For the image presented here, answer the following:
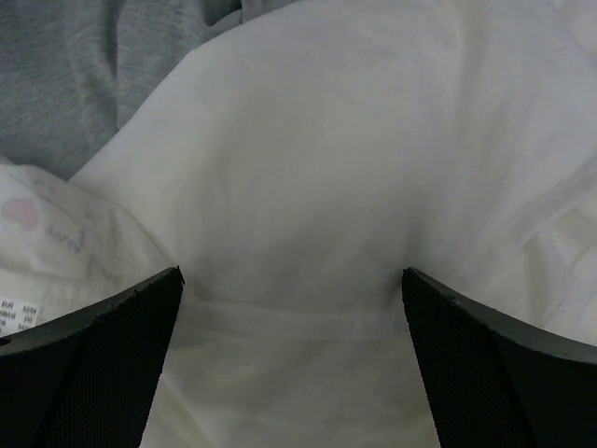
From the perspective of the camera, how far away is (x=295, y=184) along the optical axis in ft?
0.468

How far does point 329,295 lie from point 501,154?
90 millimetres

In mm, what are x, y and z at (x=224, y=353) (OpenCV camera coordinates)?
(-30, 50, 145)

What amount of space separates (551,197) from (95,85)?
0.225 metres

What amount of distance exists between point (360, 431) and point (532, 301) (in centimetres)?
9.0

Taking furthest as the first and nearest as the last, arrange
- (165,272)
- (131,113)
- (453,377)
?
(131,113)
(165,272)
(453,377)

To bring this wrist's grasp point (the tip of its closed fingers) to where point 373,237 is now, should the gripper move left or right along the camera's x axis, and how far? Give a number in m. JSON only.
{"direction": "right", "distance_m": 0.033}

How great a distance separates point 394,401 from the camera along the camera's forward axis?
155mm

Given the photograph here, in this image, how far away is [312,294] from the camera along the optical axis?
5.72 inches

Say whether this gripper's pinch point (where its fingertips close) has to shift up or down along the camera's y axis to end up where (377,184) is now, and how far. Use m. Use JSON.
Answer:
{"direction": "up", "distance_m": 0.037}

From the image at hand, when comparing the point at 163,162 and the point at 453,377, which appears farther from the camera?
the point at 163,162

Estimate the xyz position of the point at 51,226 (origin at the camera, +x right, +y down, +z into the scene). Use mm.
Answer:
(-95, 0, 140)

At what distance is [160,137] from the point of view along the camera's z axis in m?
0.149

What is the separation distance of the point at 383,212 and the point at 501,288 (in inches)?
2.30

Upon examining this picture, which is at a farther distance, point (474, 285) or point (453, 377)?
point (474, 285)

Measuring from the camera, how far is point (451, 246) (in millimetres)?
147

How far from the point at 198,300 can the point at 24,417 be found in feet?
0.268

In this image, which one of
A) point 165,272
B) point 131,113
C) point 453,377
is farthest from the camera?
point 131,113

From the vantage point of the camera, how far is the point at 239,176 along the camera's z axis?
0.473 ft

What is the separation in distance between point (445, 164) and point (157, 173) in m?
0.117

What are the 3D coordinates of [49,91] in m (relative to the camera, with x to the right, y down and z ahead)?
(-0.137, -0.075, 0.199)

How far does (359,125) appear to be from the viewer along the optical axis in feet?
0.472

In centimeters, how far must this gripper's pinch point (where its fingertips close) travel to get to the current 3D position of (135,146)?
8.4

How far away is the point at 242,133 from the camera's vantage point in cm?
14.4

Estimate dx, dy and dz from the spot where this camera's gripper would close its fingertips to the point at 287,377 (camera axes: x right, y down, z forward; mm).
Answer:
(-1, 42, 1)

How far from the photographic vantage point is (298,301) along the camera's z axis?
0.145 meters

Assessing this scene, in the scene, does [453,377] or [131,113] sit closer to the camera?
[453,377]
